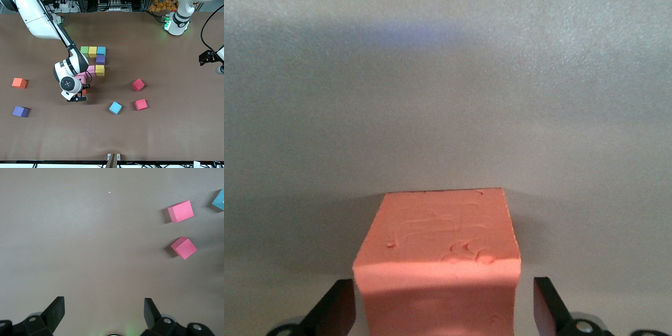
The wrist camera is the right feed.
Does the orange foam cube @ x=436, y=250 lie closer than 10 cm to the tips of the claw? Yep
